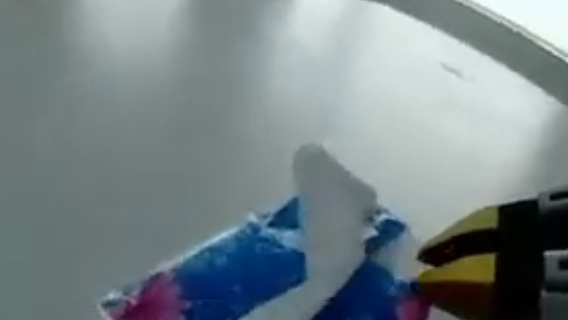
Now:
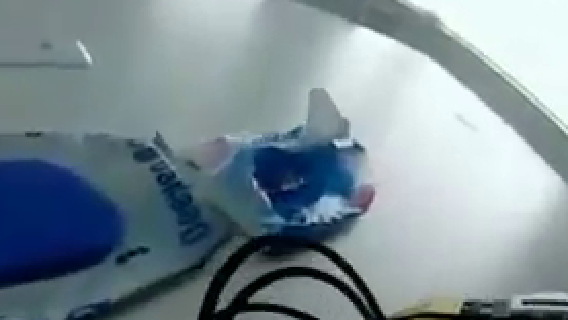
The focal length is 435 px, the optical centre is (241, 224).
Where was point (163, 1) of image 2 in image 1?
[58, 41]
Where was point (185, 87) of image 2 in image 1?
[104, 189]
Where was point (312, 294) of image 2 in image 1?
out of view
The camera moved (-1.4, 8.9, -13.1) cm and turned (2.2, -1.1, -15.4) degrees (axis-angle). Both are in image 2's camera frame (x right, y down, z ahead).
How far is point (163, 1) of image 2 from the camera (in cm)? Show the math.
Match in image 1: (58, 41)
Lens distortion: too large to triangulate
Depth: about 50.2 cm
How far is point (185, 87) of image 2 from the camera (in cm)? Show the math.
Match in image 1: (104, 189)
Lens distortion: too large to triangulate
Depth: about 35.6 cm
